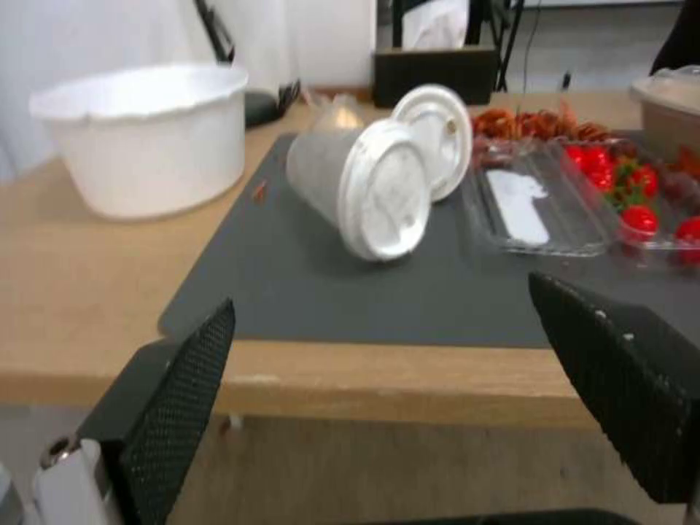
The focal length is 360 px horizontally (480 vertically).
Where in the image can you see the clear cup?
[364,189]

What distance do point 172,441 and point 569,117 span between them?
0.583 meters

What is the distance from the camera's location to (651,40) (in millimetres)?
2470

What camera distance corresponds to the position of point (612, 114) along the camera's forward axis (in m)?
0.615

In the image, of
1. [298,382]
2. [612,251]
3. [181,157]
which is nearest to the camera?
[298,382]

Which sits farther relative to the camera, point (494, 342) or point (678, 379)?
point (494, 342)

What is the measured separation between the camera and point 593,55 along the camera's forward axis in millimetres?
2537

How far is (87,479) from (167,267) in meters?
0.295

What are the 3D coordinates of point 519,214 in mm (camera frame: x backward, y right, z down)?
(-333, 161, -36)

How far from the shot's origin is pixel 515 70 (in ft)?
8.533

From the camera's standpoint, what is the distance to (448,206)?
375 millimetres

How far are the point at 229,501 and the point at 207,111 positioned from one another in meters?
0.897

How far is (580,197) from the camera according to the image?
0.331 m

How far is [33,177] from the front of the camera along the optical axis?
1.621 ft

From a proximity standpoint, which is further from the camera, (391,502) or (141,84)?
(391,502)

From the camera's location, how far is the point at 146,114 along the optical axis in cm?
33.0

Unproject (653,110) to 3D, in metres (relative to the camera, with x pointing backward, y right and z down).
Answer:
(-0.428, 0.372, -0.142)

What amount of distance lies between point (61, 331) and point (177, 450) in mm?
267
